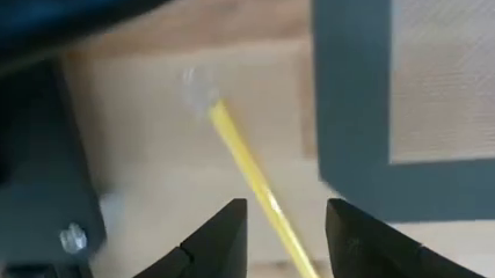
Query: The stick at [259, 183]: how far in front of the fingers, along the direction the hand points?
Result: 4.2 centimetres
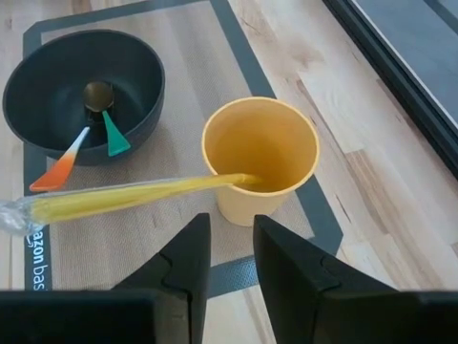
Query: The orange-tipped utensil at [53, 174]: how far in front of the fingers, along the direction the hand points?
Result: 10.4 centimetres
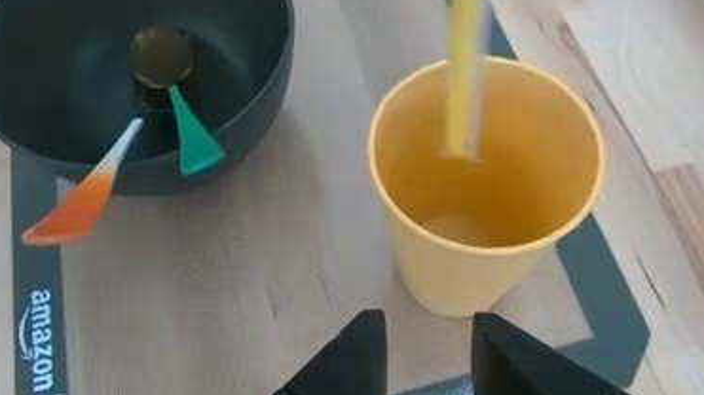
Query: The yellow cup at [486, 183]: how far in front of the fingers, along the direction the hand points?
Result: 17.6 centimetres
